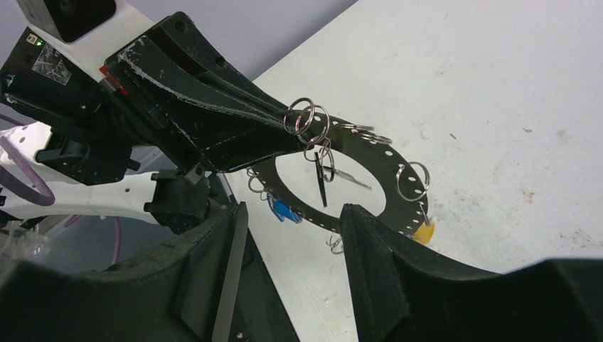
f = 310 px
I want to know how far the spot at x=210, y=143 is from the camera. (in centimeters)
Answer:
Around 21.0 cm.
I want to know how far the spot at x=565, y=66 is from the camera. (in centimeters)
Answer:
Close to 43.7 cm.
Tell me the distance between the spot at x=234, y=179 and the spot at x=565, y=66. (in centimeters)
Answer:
Best guess: 55.3 cm.
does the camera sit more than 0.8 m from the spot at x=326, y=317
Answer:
no
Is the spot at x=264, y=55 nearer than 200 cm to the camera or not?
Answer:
yes
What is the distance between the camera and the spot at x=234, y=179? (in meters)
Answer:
Close to 0.589 m.
